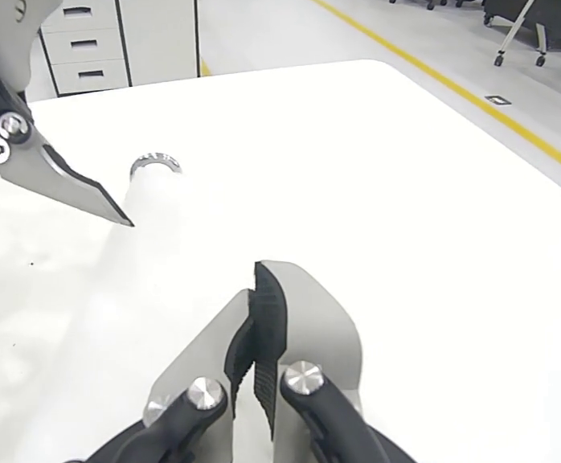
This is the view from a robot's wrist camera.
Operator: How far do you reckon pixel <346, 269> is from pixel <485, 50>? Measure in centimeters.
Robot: 351.6 centimetres
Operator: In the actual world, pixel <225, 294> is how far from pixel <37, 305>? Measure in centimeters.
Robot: 12.6 centimetres
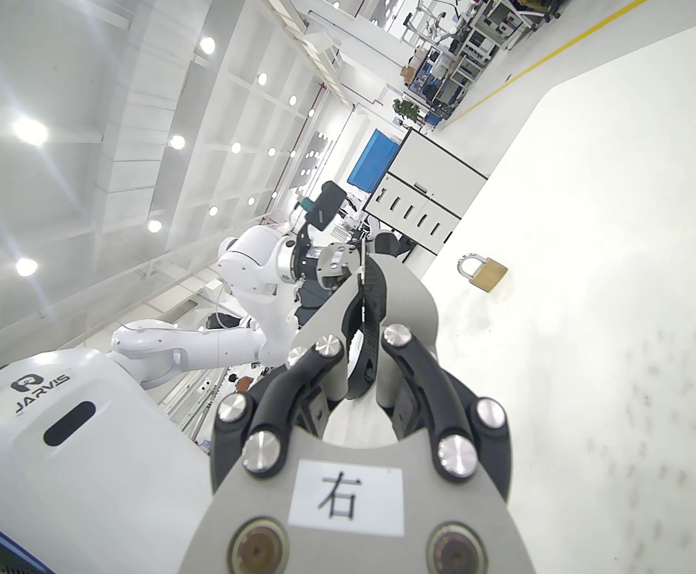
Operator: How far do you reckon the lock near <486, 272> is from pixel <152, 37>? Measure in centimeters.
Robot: 398.8 centimetres
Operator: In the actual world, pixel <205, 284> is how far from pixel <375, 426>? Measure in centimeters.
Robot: 585.2 centimetres
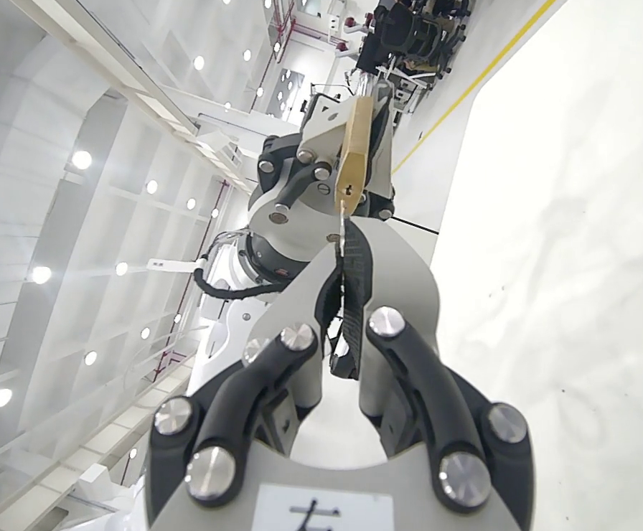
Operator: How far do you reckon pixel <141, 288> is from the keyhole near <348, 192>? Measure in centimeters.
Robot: 597.0 centimetres
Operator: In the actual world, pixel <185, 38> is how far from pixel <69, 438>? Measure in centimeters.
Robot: 570.9 centimetres
